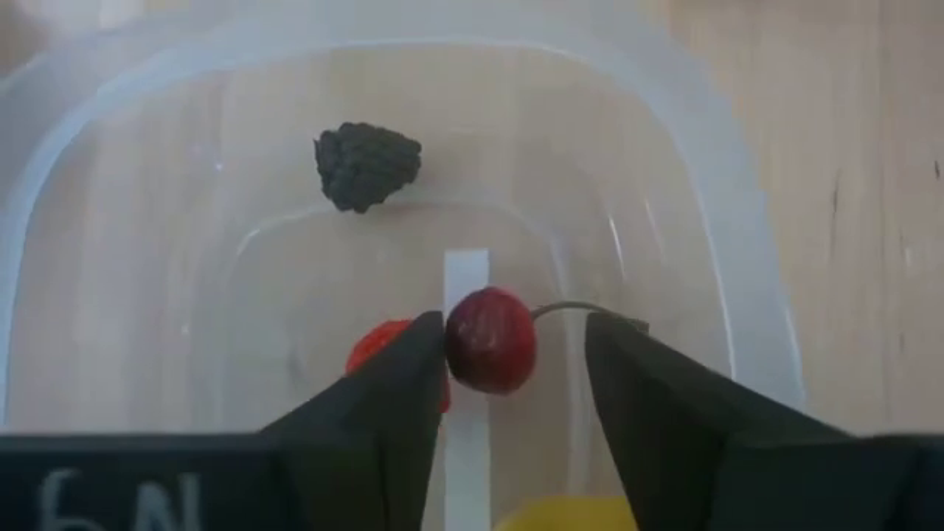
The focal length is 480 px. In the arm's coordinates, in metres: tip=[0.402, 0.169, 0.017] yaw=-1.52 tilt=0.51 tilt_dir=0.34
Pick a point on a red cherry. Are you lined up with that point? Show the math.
Red cherry: pixel (491, 342)
Where the gripper would land: (518, 347)
Error right in the picture ≈ -0.005 m
Error up in the picture ≈ 0.001 m
Picture right, in the arm's axes = (cos(yaw), sin(yaw)) = (cos(-1.52), sin(-1.52)) = (0.051, -0.999)
Picture up, in the arm's axes = (-sin(yaw), cos(yaw)) = (0.999, 0.051)
Move = error right × picture right + error up × picture up = -0.005 × (0.051, -0.999) + 0.001 × (0.999, 0.051) = (0.001, 0.005) m
New position = tip + move = (0.402, 0.169) + (0.001, 0.005) = (0.403, 0.174) m
Length of the move = √(0.001² + 0.005²) = 0.005 m
Lined up (within 0.02 m)? 0.005 < 0.02, so yes
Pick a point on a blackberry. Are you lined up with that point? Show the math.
Blackberry: pixel (369, 162)
Where the gripper would land: (518, 347)
Error right in the picture ≈ -0.037 m
Error up in the picture ≈ 0.045 m
Picture right, in the arm's axes = (cos(yaw), sin(yaw)) = (cos(-1.52), sin(-1.52)) = (0.051, -0.999)
Picture up, in the arm's axes = (-sin(yaw), cos(yaw)) = (0.999, 0.051)
Move = error right × picture right + error up × picture up = -0.037 × (0.051, -0.999) + 0.045 × (0.999, 0.051) = (0.043, 0.039) m
New position = tip + move = (0.402, 0.169) + (0.043, 0.039) = (0.445, 0.208) m
Length of the move = √(0.043² + 0.039²) = 0.058 m
Lined up (within 0.02 m)? 0.058 ≥ 0.02, so no
